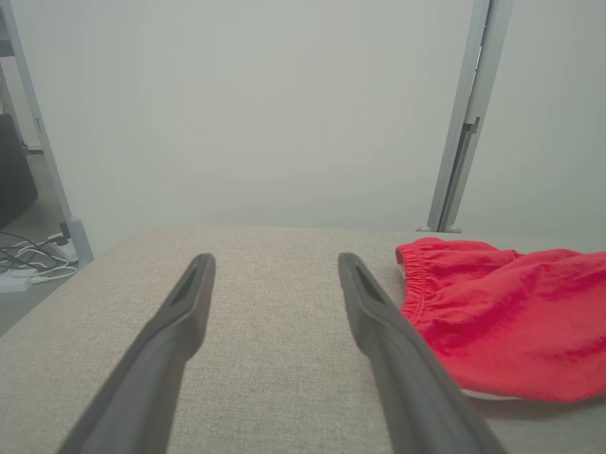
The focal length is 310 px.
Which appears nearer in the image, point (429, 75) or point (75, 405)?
point (75, 405)

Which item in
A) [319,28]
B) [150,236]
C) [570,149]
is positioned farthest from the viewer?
[570,149]

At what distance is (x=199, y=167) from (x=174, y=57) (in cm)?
23.4

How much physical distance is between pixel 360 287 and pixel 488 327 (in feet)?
0.633

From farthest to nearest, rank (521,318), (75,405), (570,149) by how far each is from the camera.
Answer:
(570,149) → (521,318) → (75,405)

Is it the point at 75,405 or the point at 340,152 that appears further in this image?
the point at 340,152

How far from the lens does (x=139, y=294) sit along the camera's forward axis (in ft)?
1.025

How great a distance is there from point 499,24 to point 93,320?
827 millimetres

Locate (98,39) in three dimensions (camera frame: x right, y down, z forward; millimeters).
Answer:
(-424, -393, 618)

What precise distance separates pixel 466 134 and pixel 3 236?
1686 mm

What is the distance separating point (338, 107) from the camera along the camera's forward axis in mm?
678

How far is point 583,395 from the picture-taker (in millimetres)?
199

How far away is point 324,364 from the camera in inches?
9.30

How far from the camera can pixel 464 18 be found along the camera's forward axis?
611 millimetres

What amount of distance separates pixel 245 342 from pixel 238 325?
2.2cm

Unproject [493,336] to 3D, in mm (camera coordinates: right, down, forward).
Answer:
(138, 79, 225)

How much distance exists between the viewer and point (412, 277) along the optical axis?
0.296 m

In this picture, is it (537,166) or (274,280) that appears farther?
(537,166)

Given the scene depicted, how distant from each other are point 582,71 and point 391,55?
0.386 meters

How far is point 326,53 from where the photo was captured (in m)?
0.637

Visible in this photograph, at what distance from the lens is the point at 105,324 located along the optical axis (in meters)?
0.272

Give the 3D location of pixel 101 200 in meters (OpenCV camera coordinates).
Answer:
(-0.526, -0.071, 0.774)

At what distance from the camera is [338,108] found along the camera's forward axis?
0.679m
